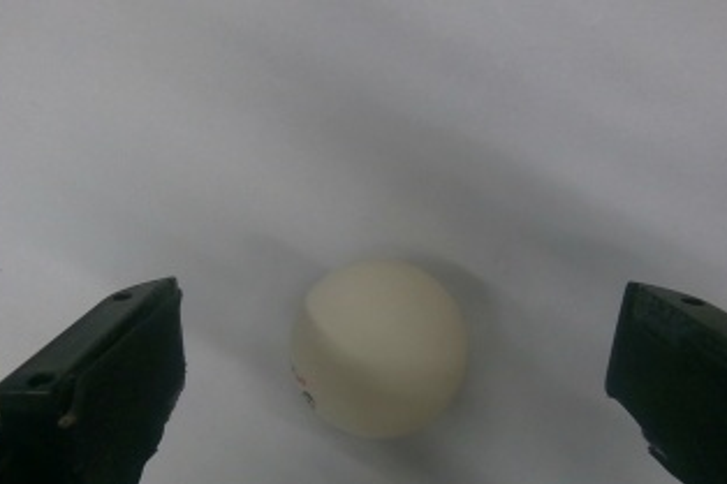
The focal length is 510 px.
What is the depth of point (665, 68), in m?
0.15
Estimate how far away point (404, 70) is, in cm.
14.7
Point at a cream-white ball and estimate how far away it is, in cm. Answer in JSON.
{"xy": [380, 334], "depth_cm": 10.2}
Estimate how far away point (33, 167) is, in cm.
14.4
